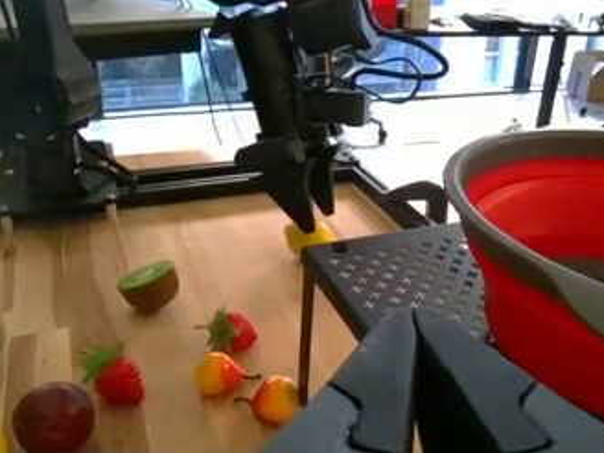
To push the halved kiwi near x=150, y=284 off the nearer of the photo's left and right edges, which side of it do I poke, right or left? -> Right
Moving sideways at a steady speed, the fruit near x=54, y=409 would exit the picture slowest by heading which way, right or left? -> Right
